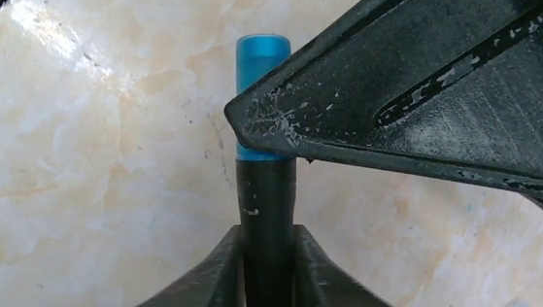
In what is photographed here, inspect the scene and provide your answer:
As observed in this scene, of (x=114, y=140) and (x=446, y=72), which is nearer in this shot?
(x=446, y=72)

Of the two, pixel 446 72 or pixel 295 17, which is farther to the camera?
pixel 295 17

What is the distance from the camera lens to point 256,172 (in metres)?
0.11

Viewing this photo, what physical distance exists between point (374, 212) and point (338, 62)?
157mm

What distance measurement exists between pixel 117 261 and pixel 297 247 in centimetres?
9.5

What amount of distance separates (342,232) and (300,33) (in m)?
0.11

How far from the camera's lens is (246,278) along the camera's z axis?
0.378 ft

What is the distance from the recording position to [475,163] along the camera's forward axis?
0.09m

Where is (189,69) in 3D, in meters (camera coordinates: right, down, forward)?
(-0.035, -0.036, 0.185)

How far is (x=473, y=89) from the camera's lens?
9.0 centimetres

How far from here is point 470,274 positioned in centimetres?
28.0

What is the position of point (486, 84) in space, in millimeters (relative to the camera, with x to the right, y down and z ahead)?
(46, -15, 90)

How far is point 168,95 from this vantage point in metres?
0.18

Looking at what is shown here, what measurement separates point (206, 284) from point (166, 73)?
113 mm

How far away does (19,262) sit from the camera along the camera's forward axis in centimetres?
16.1

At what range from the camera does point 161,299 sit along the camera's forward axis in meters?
0.08

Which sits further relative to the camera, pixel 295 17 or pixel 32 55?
pixel 295 17

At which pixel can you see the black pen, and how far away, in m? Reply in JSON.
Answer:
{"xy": [268, 204], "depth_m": 0.109}
